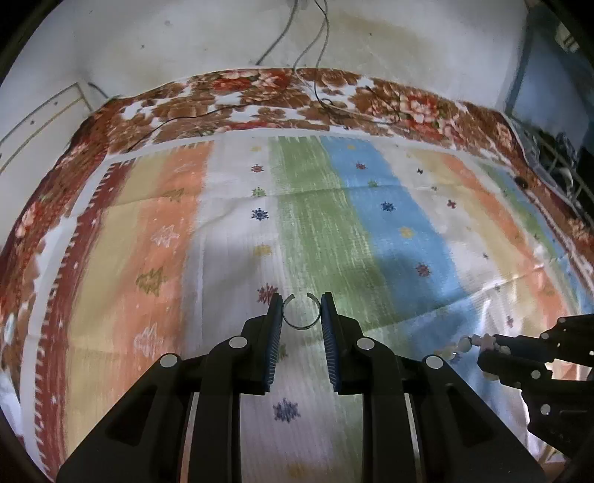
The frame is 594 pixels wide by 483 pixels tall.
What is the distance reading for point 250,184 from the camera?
338 mm

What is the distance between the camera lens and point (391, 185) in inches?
14.68

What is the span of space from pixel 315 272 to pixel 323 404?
5.51 inches

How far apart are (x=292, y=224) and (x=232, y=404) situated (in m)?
0.253

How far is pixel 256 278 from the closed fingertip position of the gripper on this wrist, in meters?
0.119

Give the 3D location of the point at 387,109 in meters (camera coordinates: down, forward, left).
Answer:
(-0.449, 0.621, -0.286)

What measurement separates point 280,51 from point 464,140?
0.767 m

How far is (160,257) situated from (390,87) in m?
0.884

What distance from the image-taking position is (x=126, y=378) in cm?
14.7

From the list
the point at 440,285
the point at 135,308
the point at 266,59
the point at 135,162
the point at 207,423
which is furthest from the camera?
the point at 266,59

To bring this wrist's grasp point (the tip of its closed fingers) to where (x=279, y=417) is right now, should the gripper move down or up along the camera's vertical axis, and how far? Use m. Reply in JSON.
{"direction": "down", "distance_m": 0.112}

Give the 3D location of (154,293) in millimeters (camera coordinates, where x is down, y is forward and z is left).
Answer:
(53, 210, 162)

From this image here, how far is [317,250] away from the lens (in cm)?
27.2

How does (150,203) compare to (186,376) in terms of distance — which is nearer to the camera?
(186,376)

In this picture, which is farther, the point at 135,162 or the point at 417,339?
the point at 135,162

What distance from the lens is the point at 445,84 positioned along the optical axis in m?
0.705

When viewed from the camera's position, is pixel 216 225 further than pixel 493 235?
No

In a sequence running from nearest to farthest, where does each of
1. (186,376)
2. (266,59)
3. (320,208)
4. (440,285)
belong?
1. (186,376)
2. (440,285)
3. (320,208)
4. (266,59)

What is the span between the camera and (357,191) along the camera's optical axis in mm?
349

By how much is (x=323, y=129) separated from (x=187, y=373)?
1.762ft

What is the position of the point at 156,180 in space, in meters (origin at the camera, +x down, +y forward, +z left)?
(-0.113, 0.332, 0.254)

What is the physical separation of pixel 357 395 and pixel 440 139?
759 millimetres

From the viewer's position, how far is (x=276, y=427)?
0.148m

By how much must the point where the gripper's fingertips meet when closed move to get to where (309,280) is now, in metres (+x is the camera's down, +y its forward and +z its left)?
(0.003, 0.114, -0.009)

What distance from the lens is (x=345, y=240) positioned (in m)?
0.284

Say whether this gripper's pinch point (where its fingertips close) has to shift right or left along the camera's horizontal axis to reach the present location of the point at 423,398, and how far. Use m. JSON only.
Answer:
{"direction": "right", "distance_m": 0.040}

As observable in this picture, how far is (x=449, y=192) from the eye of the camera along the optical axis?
38.1cm
